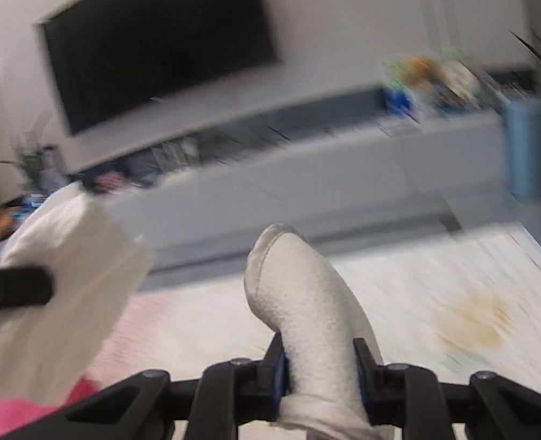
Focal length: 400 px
Prompt: Range to the television near column 160, row 33? Don't use digits.
Response: One hundred sixty-nine centimetres

Prompt: Report the depth value at the pale patterned rug near column 515, row 297. Don't use digits.
Response: Thirty-six centimetres

Prompt: Which sits further from the lens, the point at column 136, row 306 or the point at column 528, row 160?
Response: The point at column 528, row 160

Prompt: Give the depth of the point at column 342, row 118 relative to the camera. Don't use digits.
Response: One hundred eighty-four centimetres

Prompt: Estimate how far from the lens the point at column 536, row 3 is. Don't use digits.
Response: One hundred forty centimetres

